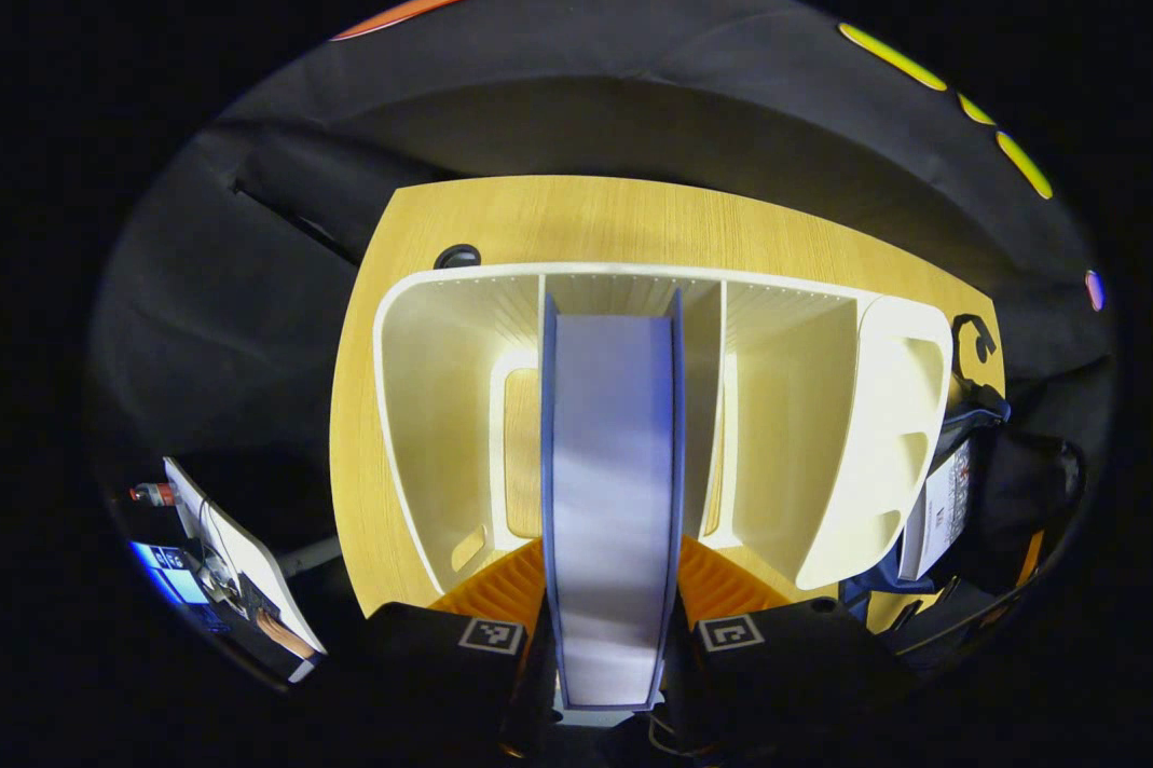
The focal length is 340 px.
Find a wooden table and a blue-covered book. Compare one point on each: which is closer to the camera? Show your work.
Wooden table: pixel (573, 215), depth ≈ 34.5 cm
Blue-covered book: pixel (613, 484), depth ≈ 10.2 cm
Comparison: 10.2 < 34.5
Answer: blue-covered book
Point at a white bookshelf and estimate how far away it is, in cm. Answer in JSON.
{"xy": [443, 430], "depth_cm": 21.2}
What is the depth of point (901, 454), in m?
0.17
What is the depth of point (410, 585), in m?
0.31
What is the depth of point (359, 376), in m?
0.32
